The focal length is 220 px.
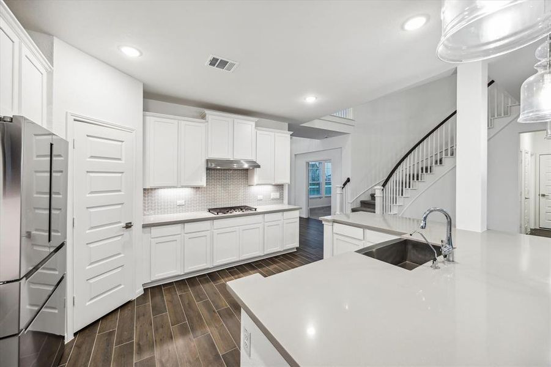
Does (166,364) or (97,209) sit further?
(97,209)

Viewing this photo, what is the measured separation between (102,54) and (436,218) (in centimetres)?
606

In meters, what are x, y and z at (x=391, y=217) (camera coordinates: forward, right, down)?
(2.99, 1.56, 0.46)

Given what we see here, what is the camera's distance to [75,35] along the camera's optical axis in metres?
1.88

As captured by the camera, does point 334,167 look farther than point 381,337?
Yes

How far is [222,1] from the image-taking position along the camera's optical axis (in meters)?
1.54

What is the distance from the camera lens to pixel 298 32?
6.15ft

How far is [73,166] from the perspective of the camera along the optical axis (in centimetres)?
205

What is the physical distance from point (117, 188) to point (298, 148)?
648 centimetres

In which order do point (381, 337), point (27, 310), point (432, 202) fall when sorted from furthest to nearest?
1. point (432, 202)
2. point (27, 310)
3. point (381, 337)

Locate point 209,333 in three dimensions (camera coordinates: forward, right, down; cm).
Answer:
(211, -63, 143)

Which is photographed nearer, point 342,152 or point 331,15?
point 331,15

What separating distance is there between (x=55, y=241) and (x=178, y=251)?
5.22ft

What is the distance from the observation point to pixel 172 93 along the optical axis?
10.5 feet

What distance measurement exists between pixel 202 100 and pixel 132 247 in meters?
2.31

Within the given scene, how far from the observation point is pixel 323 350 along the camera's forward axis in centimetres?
70

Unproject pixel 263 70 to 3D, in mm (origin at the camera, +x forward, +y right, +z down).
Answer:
(2551, -134, -1299)

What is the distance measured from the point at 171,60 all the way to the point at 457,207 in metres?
3.35

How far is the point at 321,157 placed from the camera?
730 centimetres

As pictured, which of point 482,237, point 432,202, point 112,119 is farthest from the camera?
point 432,202

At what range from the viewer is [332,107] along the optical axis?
3971 millimetres

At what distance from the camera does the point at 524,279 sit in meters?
1.17

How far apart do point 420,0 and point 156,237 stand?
354 cm
